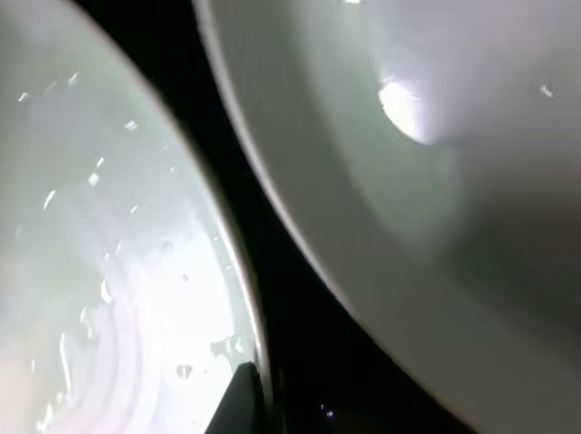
Where is the white plate seen at (x=480, y=169) left-right relative to the gripper fingers, and how far?
A: right: 4 centimetres B: left: 4 centimetres
-> A
From the end effector's own viewpoint, up or down to point at the white plate seen at (x=480, y=169)?
A: down B: up
-> B
